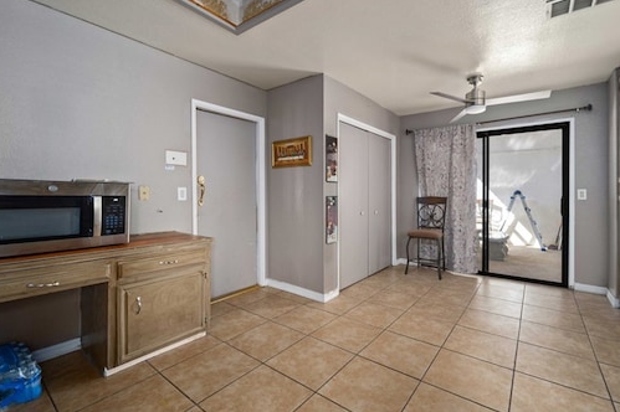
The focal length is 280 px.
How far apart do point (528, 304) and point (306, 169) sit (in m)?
2.79

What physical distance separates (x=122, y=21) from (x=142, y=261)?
179cm

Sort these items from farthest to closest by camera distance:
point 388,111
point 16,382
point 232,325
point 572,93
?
point 388,111, point 572,93, point 232,325, point 16,382

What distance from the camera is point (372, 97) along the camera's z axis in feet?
12.3

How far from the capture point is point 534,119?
11.0 ft

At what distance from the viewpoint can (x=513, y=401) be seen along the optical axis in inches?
59.8

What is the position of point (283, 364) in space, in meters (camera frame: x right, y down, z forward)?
(-0.17, 1.10, 1.99)

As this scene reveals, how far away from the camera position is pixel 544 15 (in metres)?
1.86

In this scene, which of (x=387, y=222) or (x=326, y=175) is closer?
(x=326, y=175)

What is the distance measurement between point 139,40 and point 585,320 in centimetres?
466

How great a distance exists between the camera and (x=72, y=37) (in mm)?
2205

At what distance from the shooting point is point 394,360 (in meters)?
1.97

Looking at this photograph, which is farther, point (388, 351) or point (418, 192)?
point (418, 192)

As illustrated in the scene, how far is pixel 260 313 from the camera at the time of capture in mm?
2830

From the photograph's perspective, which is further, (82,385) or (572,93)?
(572,93)

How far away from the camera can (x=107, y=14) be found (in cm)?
214

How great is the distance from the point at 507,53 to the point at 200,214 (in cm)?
335

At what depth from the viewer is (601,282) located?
301 centimetres

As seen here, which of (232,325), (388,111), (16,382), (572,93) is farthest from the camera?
(388,111)

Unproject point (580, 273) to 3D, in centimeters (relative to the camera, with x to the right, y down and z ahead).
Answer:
(328, 81, 314)

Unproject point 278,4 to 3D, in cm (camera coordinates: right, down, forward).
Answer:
(-20, -137, 191)

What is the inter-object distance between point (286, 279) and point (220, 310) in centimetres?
81

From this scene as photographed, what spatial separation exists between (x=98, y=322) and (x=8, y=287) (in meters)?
0.57
